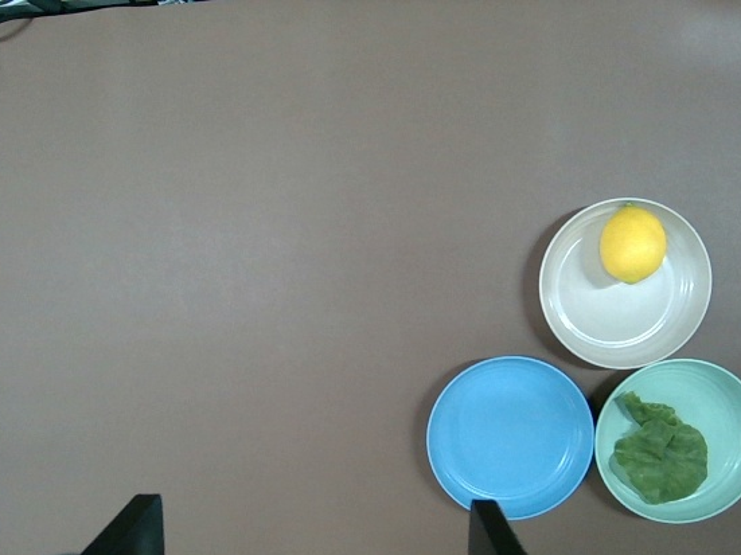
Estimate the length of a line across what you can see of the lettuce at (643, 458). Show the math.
True span ≈ 9.9 cm
Edges: (623, 482), (679, 419)
Span in the image = sqrt((679 - 623)^2 + (482 - 419)^2) = 84 px
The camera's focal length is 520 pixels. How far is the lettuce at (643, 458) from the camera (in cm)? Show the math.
Distance = focal length * true span / span in the image = 520 * 9.9 / 84 = 61.3 cm
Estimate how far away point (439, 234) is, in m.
0.627
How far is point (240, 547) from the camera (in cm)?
66.1
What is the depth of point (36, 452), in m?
0.665
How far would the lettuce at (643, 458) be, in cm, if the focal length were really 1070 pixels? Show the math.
Distance = focal length * true span / span in the image = 1070 * 9.9 / 84 = 126.1 cm
